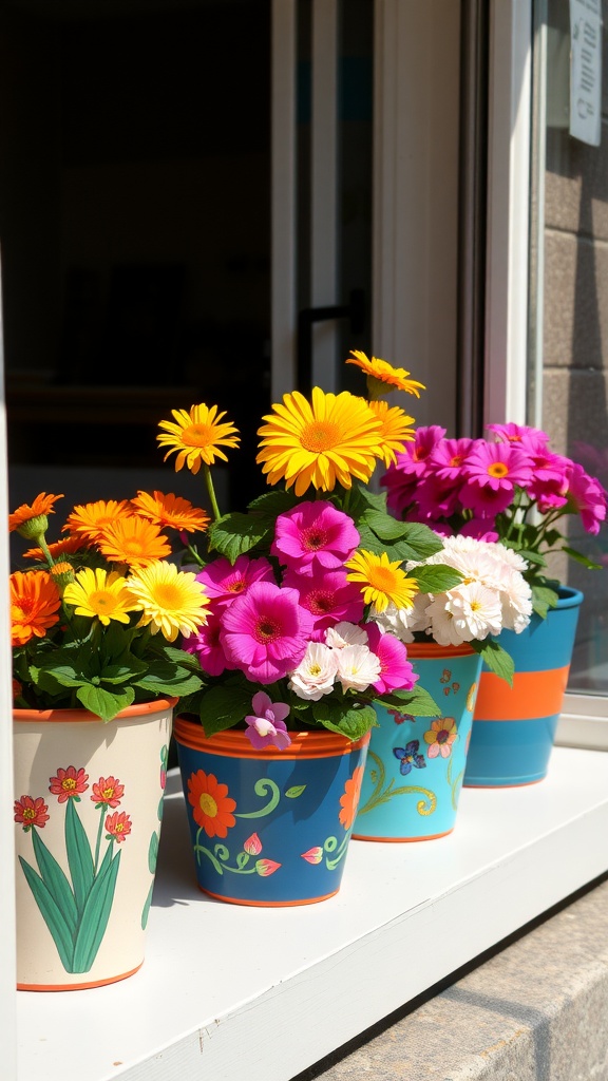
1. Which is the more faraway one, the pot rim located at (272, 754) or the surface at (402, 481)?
surface at (402, 481)
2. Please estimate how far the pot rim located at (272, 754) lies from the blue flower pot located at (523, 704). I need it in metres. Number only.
0.4
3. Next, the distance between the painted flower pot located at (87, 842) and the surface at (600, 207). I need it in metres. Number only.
1.0
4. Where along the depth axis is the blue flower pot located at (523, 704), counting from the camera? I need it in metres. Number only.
1.7
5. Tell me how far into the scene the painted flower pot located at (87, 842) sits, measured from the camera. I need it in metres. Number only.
1.2
